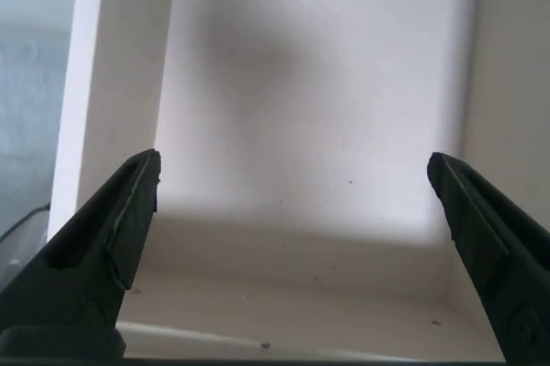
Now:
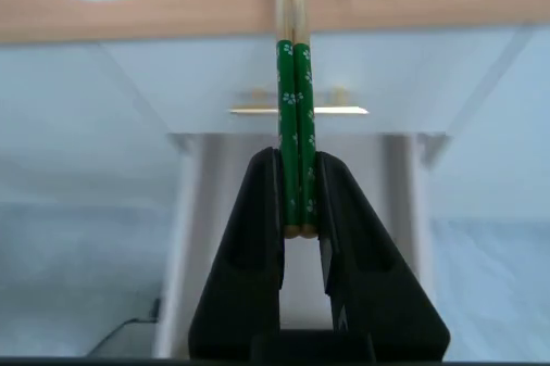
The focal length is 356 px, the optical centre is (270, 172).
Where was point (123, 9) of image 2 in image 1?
out of view
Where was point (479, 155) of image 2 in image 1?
out of view
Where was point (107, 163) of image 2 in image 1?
out of view
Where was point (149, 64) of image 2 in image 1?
out of view
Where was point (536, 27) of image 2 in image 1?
out of view
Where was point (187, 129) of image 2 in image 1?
out of view
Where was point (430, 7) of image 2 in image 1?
out of view
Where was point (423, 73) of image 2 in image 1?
out of view
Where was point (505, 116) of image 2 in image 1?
out of view
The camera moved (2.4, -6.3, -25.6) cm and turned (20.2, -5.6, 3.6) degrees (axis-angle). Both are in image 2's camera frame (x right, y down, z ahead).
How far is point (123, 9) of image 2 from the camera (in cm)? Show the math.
Same point in image 1: out of view, so can't triangulate
Depth by eye: about 33.4 cm
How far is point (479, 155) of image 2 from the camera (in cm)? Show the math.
Same point in image 1: out of view, so can't triangulate
Depth by eye: about 51.7 cm
